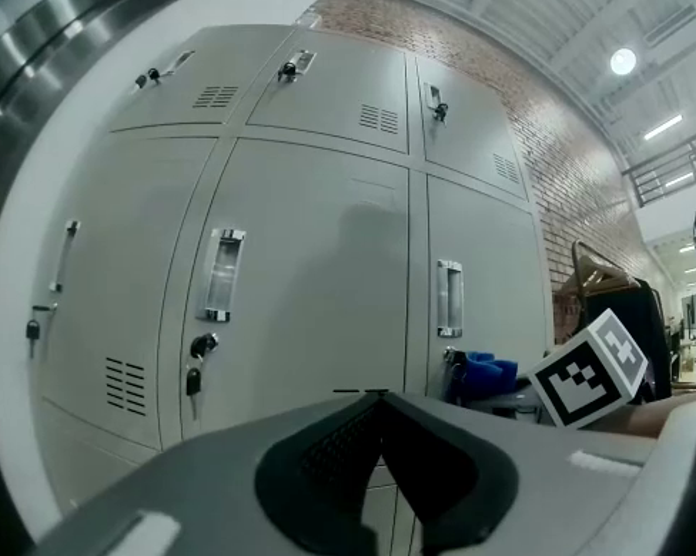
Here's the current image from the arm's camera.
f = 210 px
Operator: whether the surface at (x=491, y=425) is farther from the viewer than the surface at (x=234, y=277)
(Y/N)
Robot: N.
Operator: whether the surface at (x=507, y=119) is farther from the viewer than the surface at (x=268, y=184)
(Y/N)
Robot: Y.
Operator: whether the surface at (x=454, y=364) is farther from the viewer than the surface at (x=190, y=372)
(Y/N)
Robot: Y.
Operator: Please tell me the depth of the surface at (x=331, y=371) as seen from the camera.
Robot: 22.8cm.
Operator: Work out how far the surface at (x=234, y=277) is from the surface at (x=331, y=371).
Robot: 15.1cm.
